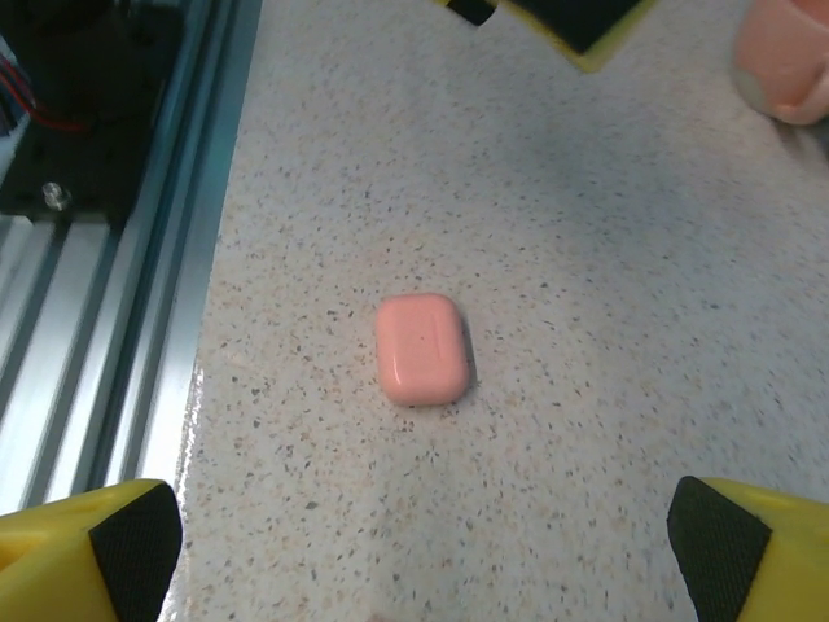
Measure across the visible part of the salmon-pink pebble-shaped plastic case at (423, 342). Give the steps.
Physical size ≈ 5.7 cm
Edge pixels: (420, 294), (428, 406)
Apparent size = √((428 − 420)² + (406 − 294)²) = 112 px
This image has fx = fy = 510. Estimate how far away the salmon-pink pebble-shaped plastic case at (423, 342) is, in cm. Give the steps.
Distance from the camera = focal length × physical size / apparent size = 510 × 5.7 / 112 = 26.0 cm
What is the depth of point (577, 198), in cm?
33.4
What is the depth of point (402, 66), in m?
0.38
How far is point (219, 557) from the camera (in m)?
0.22
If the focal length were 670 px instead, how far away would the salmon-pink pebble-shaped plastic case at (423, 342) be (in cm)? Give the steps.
Distance from the camera = focal length × physical size / apparent size = 670 × 5.7 / 112 = 34.1 cm
